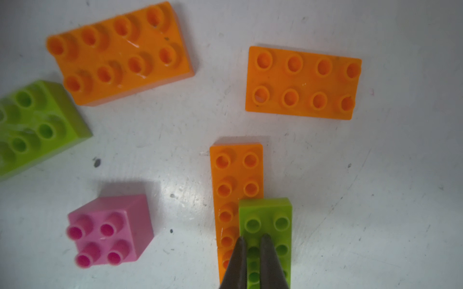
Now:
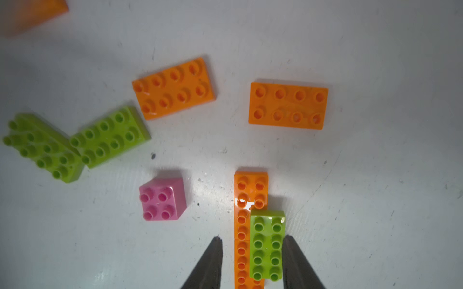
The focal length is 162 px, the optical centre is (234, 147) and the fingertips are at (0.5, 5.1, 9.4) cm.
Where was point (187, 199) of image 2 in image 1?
[154, 224]
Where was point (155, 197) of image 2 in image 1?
[96, 231]
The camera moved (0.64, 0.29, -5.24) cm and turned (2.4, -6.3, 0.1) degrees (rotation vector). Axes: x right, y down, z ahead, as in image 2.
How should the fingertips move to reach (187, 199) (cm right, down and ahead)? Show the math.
In image 1: (154, 224)
Lens distortion: small
Corrected for the turn = (154, 224) rotated by (-2.4, 6.3, -0.1) degrees = (174, 229)
Shift in y = 229 - 199 = 30 px
Pixels from centre = 229 - 147 = 82 px
Depth = (focal length * move down - pixels from centre * move ahead) / shift = (162 * 0.29 - 82 * (-5.24)) / 30 = (46.98 - (-429.68)) / 30 = 476.66 / 30 = 15.9 cm
Right of the camera ≈ -4.6 cm
Down from the camera ≈ 4.7 cm
From the fingertips = (right, down, depth) - fingertips = (-4.6, 4.7, 15.9) - (0.5, 5.1, 9.4) = (-5.1, -0.4, 6.5) cm
Between the fingers? no
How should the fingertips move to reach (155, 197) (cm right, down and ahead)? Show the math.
In image 1: (96, 231)
Lens distortion: small
Corrected for the turn = (96, 231) rotated by (-2.4, 6.3, -0.1) degrees = (122, 233)
Shift in y = 233 - 197 = 36 px
Pixels from centre = 233 - 147 = 86 px
Depth = (focal length * move down - pixels from centre * move ahead) / shift = (162 * 0.29 - 86 * (-5.24)) / 36 = (46.98 - (-450.64)) / 36 = 497.62 / 36 = 13.8 cm
Right of the camera ≈ -6.7 cm
Down from the camera ≈ 4.0 cm
From the fingertips = (right, down, depth) - fingertips = (-6.7, 4.0, 13.8) - (0.5, 5.1, 9.4) = (-7.2, -1.1, 4.4) cm
Between the fingers? no
